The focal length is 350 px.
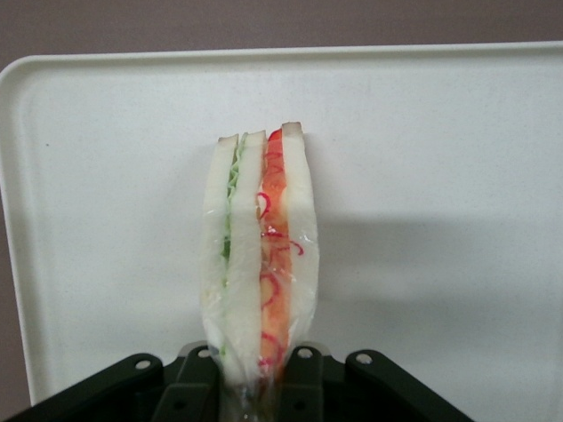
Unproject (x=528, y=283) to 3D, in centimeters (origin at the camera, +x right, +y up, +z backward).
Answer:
(16.1, -4.8, -22.1)

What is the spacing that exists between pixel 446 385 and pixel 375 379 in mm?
173

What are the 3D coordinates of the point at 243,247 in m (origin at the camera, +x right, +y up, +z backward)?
(-0.014, -0.013, -0.126)

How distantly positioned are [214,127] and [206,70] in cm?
3.4

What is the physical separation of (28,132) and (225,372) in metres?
0.211

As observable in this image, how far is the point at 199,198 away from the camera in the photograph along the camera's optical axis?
224mm

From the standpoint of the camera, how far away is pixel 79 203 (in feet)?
0.750

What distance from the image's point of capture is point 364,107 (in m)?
0.212

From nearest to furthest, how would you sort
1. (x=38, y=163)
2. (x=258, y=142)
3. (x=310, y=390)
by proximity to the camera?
(x=310, y=390) < (x=258, y=142) < (x=38, y=163)

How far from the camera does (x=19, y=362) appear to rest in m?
0.250

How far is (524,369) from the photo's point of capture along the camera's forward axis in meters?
0.229

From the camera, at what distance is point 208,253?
0.417 ft

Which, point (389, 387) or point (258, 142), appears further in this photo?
point (258, 142)

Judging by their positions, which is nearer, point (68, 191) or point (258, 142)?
point (258, 142)

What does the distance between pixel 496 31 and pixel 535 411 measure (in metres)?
0.250

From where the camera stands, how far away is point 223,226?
0.132m

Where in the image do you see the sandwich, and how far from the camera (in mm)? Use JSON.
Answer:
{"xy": [261, 256], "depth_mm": 125}

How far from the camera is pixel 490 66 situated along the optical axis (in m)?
0.205

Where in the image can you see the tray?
(442,176)
